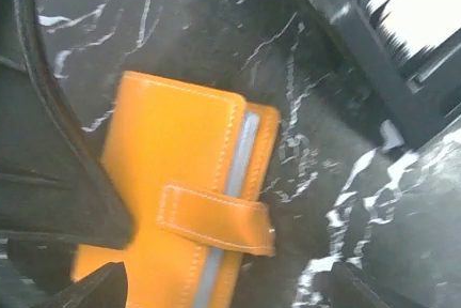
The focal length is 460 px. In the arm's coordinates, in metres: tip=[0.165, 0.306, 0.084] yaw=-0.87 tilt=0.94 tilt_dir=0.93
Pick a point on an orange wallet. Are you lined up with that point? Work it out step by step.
Orange wallet: at (190, 137)
Going straight down, the gripper lands at: (272, 257)
Offset right in the image ≈ -0.027 m
Offset up in the image ≈ 0.052 m
Image right, in the arm's axes = (cos(yaw), sin(yaw)) = (cos(-0.87), sin(-0.87)) = (0.645, -0.764)
Image up, in the arm's axes = (-sin(yaw), cos(yaw)) = (0.764, 0.645)
Move = offset right × image right + offset up × image up = -0.027 × (0.645, -0.764) + 0.052 × (0.764, 0.645) = (0.022, 0.054) m
Target = tip + move = (0.165, 0.306) + (0.022, 0.054) = (0.187, 0.360) m
Length of the move = √(0.022² + 0.054²) = 0.058 m
Lined up (within 0.02 m)? 0.058 ≥ 0.02, so no
